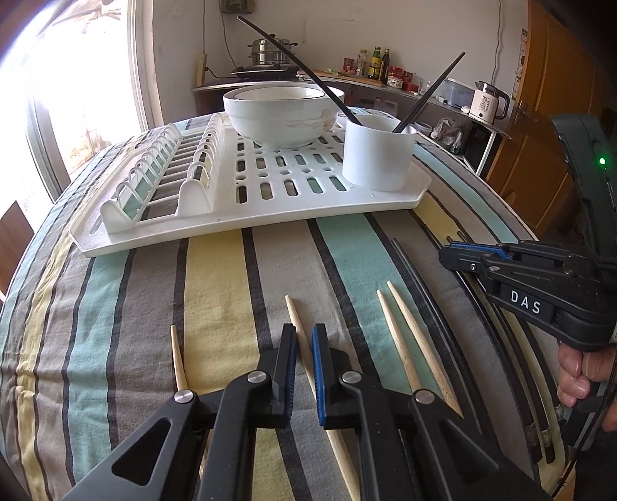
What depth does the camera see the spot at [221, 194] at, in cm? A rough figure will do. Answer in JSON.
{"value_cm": 20}
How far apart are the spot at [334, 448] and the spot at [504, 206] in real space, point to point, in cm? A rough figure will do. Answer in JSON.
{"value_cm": 38}
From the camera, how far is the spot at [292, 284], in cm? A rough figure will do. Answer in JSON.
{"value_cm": 15}
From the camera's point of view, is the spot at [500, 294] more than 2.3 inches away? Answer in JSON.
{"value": true}
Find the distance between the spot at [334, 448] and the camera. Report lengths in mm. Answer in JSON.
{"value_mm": 91}
